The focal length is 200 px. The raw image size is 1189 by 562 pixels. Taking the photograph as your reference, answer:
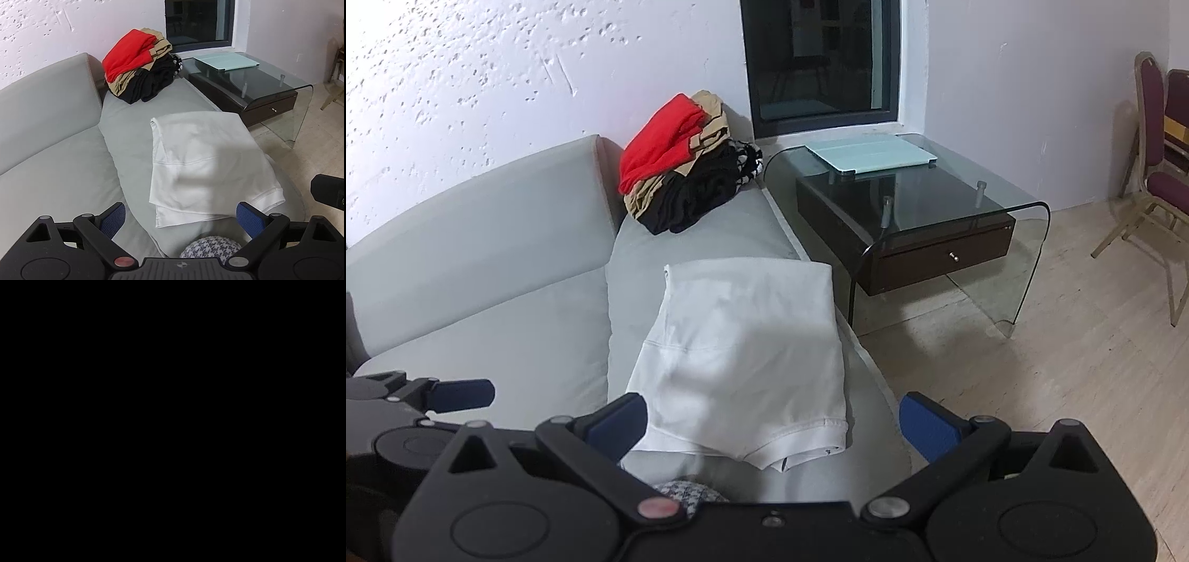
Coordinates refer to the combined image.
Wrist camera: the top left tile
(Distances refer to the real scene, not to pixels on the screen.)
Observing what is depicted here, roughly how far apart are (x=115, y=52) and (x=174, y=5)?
0.417m

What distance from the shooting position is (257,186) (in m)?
0.314

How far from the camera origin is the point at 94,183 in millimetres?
435

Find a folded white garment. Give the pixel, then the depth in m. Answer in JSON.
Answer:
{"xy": [208, 162], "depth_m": 0.352}

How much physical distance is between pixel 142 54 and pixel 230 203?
18.46 inches

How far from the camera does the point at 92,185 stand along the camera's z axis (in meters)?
0.431

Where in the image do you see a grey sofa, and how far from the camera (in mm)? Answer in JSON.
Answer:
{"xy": [37, 136], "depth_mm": 523}

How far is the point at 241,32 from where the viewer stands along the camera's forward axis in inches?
35.36

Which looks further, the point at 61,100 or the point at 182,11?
the point at 182,11

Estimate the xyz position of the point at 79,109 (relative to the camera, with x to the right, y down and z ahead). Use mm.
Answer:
(-297, -102, 576)

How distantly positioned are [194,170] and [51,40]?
0.641 m

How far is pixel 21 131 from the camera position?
0.492 meters

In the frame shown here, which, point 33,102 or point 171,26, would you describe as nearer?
point 33,102

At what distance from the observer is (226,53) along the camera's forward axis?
0.958m

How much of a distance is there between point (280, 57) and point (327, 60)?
36.56 inches

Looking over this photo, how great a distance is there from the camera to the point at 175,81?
0.625m

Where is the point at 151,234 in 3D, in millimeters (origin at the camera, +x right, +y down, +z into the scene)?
(-38, 161, 308)

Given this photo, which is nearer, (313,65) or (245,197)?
(245,197)

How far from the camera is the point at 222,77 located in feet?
2.426
